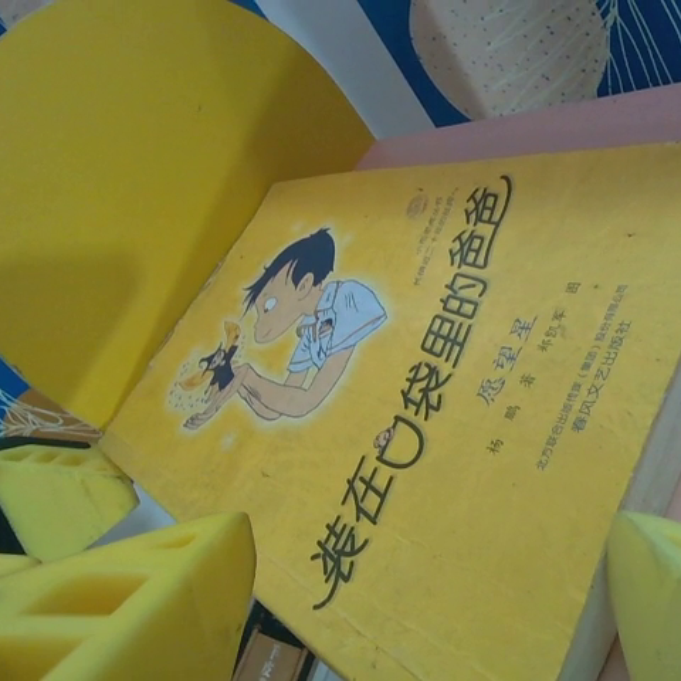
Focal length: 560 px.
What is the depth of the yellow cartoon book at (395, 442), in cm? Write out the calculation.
True size ≈ 14.4 cm
Opposite edges: (312, 648), (511, 158)
Size in pixels = √((511 - 312)² + (648 - 158)²) = 529 px
Distance = focal length × true size / size in pixels = 560 × 14.4 / 529 = 15.2 cm
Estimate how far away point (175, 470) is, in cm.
18.3
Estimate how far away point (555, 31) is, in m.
0.40
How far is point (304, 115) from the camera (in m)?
0.27
